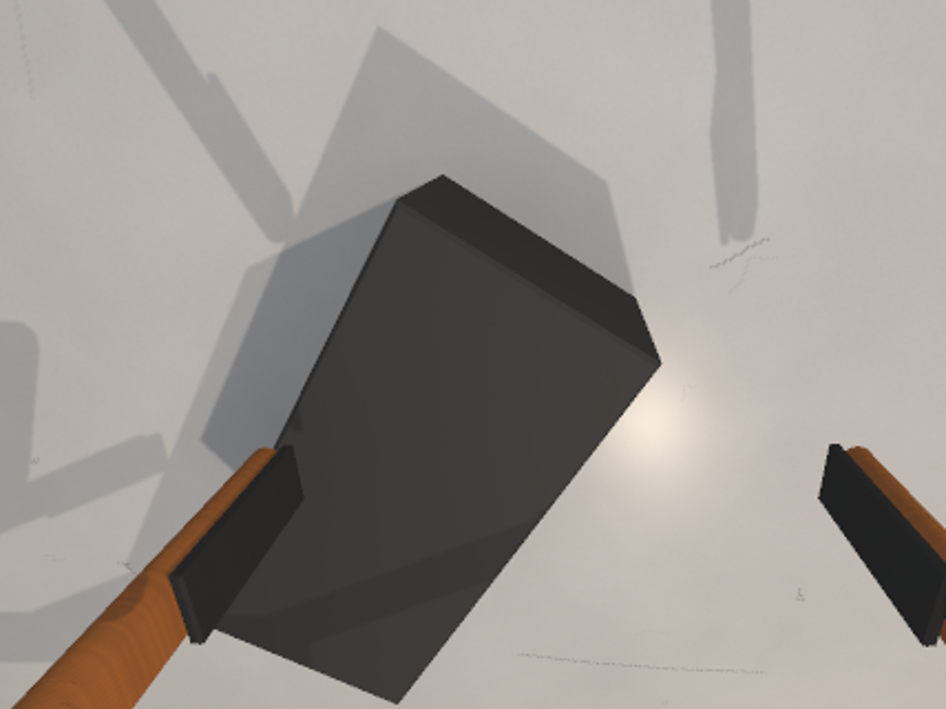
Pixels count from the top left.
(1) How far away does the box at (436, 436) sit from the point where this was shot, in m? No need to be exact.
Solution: 0.10
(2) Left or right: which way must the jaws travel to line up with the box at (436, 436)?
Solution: left
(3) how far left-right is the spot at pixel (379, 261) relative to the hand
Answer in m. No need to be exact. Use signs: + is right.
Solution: -0.03
